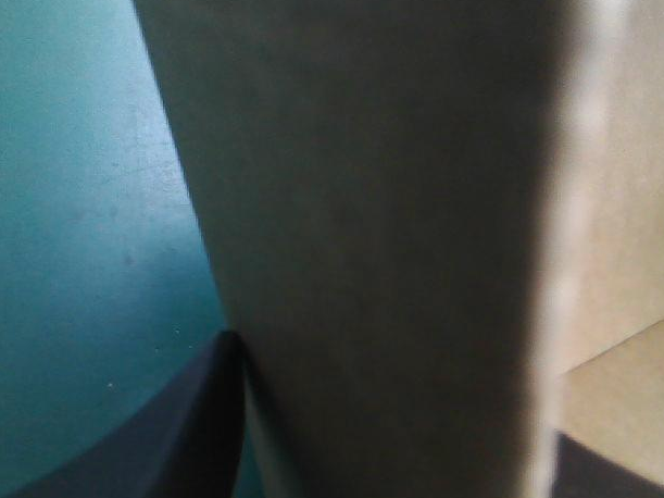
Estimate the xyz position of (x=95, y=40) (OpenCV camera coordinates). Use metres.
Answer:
(-0.125, -0.110, 0.281)

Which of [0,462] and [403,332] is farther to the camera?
[0,462]

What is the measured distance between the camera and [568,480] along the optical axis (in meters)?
0.065

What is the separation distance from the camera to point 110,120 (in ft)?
0.921

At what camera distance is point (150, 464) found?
2.75 inches

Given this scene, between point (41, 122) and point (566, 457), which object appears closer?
point (566, 457)

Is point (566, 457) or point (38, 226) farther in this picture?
point (38, 226)

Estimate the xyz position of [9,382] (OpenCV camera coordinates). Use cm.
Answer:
(-15.3, 6.3, 25.8)

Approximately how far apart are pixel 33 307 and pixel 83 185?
0.064 m

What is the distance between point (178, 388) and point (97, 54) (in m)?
0.248

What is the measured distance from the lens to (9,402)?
25.8 centimetres

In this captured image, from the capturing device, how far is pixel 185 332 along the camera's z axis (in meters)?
0.288

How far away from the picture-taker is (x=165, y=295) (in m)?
0.285

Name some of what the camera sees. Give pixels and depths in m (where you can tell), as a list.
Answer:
- wall (383, 210)
- counter (79, 210): 0.273 m

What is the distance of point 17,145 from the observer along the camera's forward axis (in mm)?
265

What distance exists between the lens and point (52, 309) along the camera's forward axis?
0.266m
